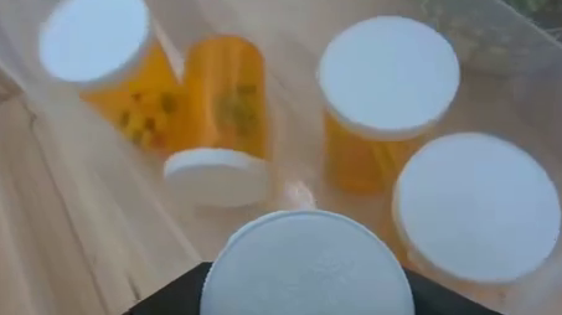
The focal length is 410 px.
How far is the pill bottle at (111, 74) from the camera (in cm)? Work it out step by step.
Physical span ≈ 4.1 cm
Edge pixels: (88, 103), (152, 27)
Apparent span = √((152 - 88)² + (103 - 27)²) = 99 px
Depth = focal length × physical span / apparent span = 410 × 4.1 / 99 = 17.0 cm
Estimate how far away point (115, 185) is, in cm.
21.8
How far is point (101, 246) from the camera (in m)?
0.208
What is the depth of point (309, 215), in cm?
8.9
